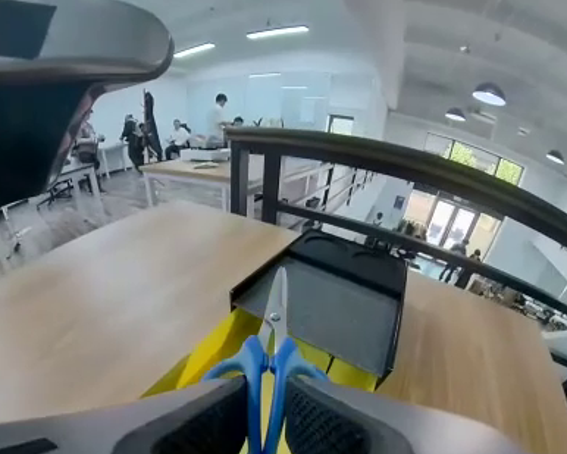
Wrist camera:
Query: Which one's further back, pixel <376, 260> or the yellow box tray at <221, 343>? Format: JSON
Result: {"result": "pixel <376, 260>"}
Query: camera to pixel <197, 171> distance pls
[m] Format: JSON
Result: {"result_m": 1.246}
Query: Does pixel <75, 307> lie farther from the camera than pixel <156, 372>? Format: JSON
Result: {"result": true}
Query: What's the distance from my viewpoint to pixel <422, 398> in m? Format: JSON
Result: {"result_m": 0.210}
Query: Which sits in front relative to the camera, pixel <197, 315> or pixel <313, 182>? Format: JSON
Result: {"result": "pixel <197, 315>"}
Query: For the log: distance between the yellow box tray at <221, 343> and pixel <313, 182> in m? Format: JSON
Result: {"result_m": 1.718}
